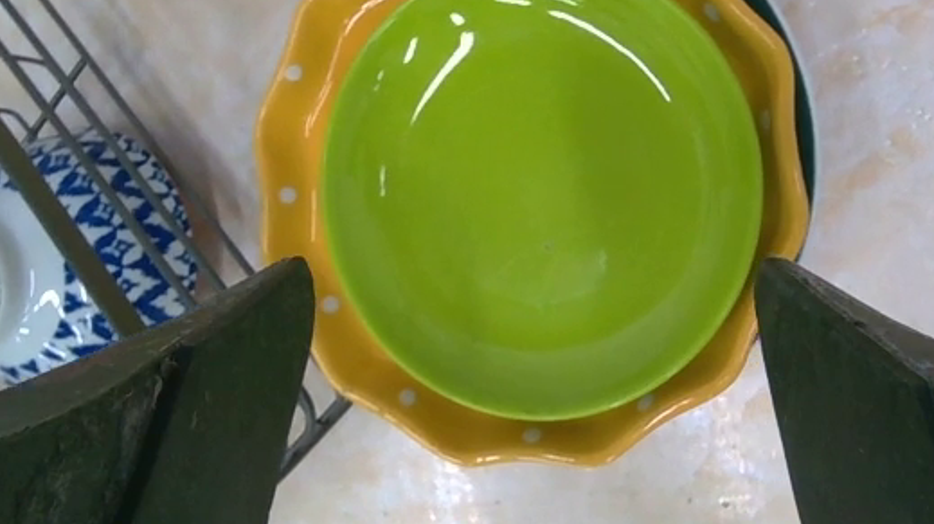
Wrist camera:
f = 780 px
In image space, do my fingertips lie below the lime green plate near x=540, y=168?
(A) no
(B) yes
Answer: B
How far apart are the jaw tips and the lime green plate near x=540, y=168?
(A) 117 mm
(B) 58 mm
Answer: A
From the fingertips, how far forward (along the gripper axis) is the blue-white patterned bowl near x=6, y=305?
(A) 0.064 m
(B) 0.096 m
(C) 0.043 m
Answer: A
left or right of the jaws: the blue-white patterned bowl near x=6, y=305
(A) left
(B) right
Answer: A
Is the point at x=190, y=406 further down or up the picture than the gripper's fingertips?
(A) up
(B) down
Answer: B
